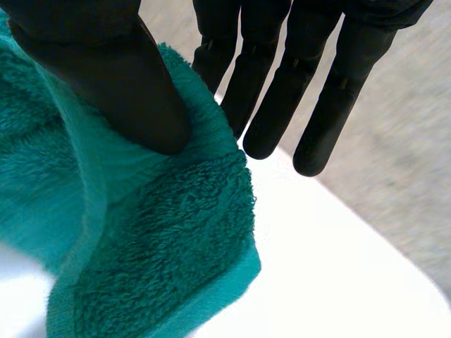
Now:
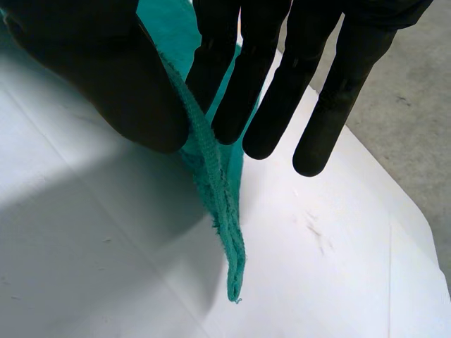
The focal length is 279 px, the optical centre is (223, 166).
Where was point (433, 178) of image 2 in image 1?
[438, 253]
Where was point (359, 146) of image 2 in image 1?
[363, 228]
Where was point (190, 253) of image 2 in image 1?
out of view
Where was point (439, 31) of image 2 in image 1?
[412, 129]
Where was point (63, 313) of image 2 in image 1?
out of view
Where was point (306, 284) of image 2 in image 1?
out of view
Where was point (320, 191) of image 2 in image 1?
[336, 297]
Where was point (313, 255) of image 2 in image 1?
out of view
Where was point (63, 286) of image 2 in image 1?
out of view
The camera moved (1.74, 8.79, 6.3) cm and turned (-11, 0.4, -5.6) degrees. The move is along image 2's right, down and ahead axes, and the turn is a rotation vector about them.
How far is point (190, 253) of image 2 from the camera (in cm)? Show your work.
Same point in image 1: out of view, so can't triangulate
Estimated depth ~ 18.2 cm
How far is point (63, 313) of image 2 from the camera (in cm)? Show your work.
Same point in image 1: out of view, so can't triangulate
Estimated depth ~ 12.7 cm
